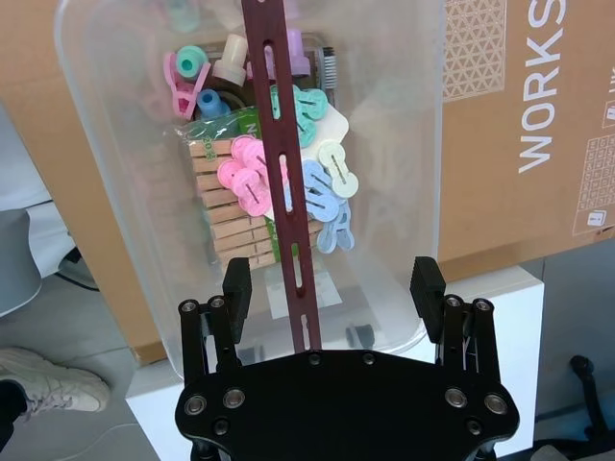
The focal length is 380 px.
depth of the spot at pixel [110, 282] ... 38.1 cm.
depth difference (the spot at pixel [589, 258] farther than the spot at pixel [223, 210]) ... 81.8 cm.
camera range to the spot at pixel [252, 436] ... 10.0 cm.
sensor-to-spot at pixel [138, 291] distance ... 39.1 cm.
